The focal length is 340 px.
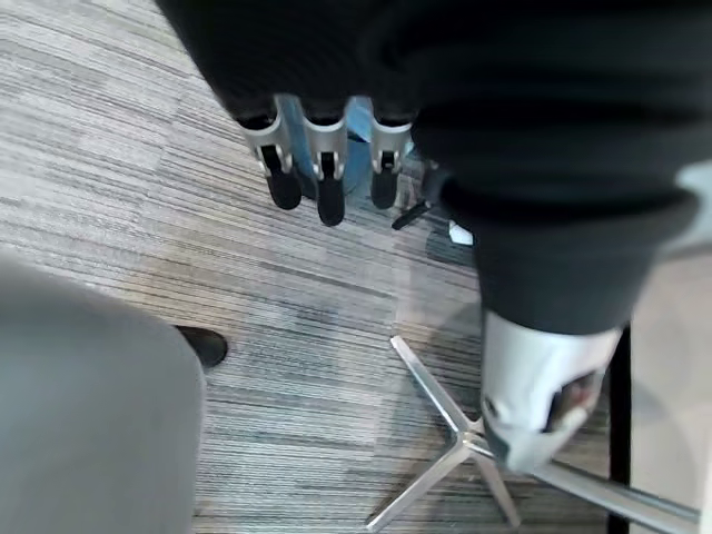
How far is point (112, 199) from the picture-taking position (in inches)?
20.17

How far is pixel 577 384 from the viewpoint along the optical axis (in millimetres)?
67

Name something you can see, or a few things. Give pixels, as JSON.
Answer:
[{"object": "blue bag", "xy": [356, 146]}]

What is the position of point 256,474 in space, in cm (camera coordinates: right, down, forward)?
(-17.2, 30.7, 52.5)

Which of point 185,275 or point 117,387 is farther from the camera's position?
point 185,275

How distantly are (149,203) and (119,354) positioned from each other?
0.463 metres

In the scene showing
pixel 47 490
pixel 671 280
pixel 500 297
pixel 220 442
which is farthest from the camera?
pixel 671 280

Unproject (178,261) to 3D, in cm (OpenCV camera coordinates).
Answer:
(-29.7, -2.3, 53.2)

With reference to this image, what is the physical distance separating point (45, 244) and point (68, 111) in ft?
0.680

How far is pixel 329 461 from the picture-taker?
22.48 inches

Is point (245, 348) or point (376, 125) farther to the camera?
point (245, 348)

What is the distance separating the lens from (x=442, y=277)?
2.385ft

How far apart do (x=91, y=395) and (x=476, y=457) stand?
2.088 ft

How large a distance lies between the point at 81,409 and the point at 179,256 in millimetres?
453

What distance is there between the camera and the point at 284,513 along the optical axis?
53.1cm

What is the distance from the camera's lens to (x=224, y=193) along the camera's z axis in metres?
0.576

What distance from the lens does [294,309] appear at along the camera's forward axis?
1.937 feet

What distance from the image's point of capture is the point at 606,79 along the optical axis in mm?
43
